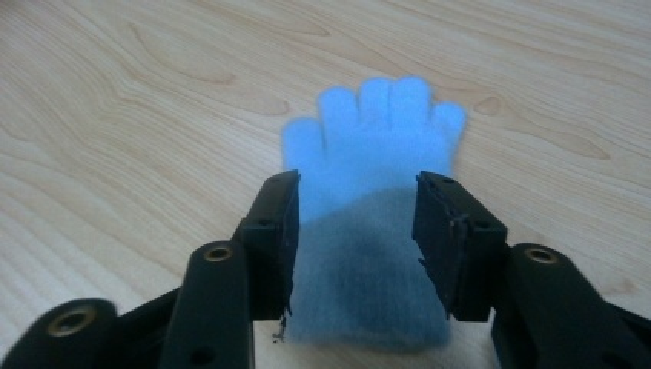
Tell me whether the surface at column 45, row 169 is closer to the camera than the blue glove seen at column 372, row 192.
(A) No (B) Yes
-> (A) No
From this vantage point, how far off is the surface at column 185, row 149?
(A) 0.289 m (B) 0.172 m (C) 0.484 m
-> (B) 0.172 m
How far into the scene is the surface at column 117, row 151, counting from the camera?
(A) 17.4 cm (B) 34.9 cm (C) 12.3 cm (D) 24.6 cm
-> (A) 17.4 cm
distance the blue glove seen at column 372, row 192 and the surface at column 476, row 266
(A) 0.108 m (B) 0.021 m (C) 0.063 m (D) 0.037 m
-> (C) 0.063 m
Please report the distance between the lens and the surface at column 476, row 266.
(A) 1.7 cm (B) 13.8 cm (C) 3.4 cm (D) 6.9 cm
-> (D) 6.9 cm
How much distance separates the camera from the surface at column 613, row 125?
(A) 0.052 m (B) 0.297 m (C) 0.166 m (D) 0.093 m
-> (C) 0.166 m
